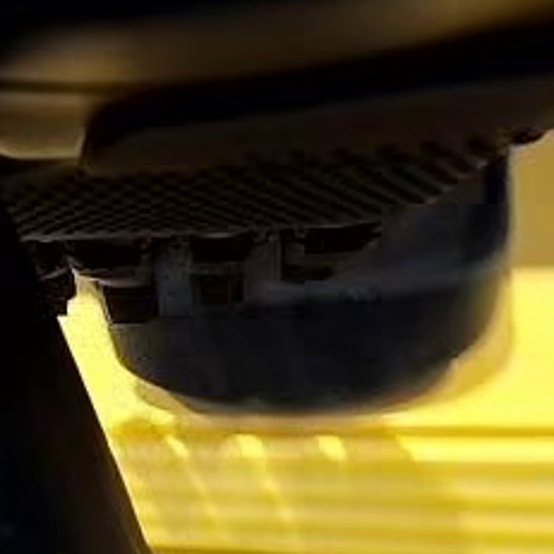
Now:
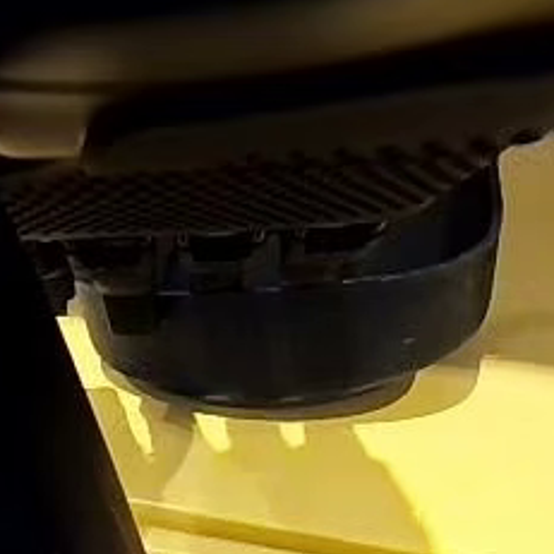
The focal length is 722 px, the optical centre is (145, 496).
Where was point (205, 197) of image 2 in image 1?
on the gripper
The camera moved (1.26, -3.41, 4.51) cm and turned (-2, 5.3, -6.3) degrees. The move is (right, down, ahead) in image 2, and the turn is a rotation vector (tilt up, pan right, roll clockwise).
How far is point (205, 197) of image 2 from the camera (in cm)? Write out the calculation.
In image 1: it moves with the camera, so can't triangulate
Depth ≈ 7.4 cm
